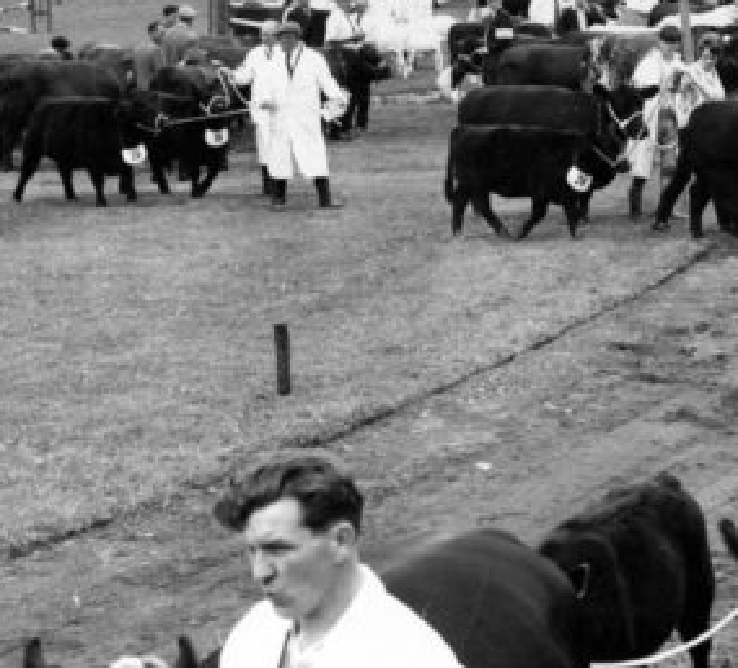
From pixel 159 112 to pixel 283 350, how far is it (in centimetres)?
1062

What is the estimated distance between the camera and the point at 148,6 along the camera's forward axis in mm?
49556

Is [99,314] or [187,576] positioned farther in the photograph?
[99,314]

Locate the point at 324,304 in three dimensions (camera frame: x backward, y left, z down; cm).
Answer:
(-1738, 34, -23)

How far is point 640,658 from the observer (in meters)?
7.90

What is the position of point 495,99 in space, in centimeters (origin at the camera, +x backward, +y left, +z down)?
(-2336, -132, -244)

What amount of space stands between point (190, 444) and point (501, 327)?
12.5 ft

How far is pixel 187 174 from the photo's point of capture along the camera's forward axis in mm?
24989

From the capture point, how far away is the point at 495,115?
915 inches

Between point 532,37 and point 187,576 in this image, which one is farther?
point 532,37

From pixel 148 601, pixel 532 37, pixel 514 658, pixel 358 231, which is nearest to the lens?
pixel 514 658

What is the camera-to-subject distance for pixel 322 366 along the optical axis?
15.0 meters

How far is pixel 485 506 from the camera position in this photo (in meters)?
11.6

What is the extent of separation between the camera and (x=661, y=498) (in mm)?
8422

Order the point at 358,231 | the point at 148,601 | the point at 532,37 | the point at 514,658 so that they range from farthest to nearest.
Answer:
the point at 532,37 → the point at 358,231 → the point at 148,601 → the point at 514,658

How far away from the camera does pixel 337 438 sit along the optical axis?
13.2m

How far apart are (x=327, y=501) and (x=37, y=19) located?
137ft

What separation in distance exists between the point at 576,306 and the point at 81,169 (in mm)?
9901

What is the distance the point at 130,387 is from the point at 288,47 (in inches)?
361

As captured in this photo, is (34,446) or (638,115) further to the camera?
(638,115)

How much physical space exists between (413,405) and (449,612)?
26.0ft

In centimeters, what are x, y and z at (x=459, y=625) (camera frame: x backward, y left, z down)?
(-600, -24, 78)

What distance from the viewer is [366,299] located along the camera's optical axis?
57.6 ft
